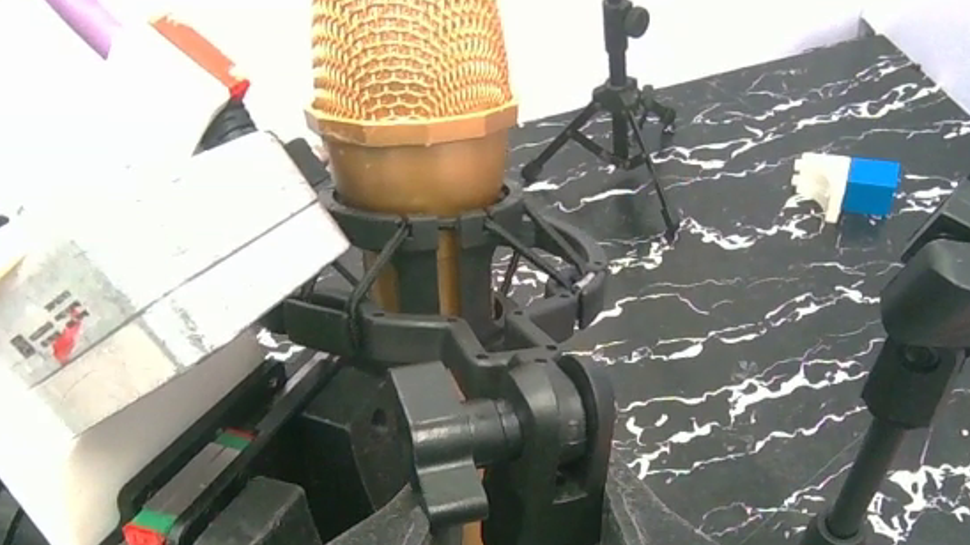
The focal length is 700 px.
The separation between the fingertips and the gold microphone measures 79 mm.
